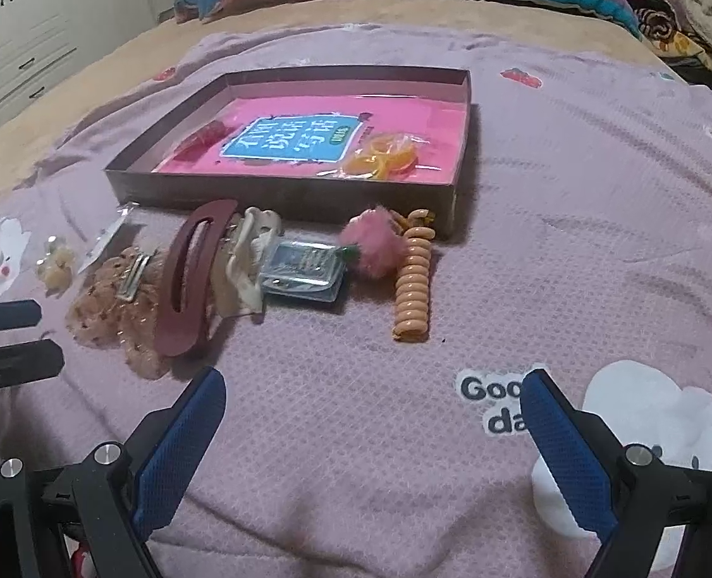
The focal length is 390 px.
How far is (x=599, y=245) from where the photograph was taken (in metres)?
0.215

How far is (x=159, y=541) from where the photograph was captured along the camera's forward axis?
160 mm

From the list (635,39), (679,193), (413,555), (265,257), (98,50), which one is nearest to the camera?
(413,555)

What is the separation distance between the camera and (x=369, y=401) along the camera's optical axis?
178mm

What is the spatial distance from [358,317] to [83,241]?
26.2 centimetres

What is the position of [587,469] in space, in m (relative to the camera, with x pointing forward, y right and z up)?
(0.068, 0.050, -0.041)

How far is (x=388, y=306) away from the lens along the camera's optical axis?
213 mm

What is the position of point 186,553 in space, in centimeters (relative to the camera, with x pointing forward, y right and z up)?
(15.6, -9.1, -14.1)

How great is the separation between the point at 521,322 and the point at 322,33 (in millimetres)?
639

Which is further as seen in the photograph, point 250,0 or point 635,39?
point 250,0

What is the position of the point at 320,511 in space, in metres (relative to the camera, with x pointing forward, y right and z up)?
(0.146, -0.016, -0.095)

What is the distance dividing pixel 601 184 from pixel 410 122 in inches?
7.39

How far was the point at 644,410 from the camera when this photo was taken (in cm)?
14.8

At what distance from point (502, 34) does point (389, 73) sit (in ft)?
1.404

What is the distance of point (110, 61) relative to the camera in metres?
0.969

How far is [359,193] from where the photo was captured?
0.768 feet

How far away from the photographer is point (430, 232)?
21.9 centimetres

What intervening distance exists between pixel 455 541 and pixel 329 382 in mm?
96

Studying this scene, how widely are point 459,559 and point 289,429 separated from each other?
0.098 m

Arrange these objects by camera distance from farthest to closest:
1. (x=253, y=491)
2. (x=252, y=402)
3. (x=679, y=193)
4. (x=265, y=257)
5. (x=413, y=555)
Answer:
1. (x=679, y=193)
2. (x=265, y=257)
3. (x=252, y=402)
4. (x=253, y=491)
5. (x=413, y=555)

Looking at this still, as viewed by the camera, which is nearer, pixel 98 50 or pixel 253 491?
pixel 253 491

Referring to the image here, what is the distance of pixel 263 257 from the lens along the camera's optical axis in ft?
0.715

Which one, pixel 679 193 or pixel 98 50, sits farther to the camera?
pixel 98 50
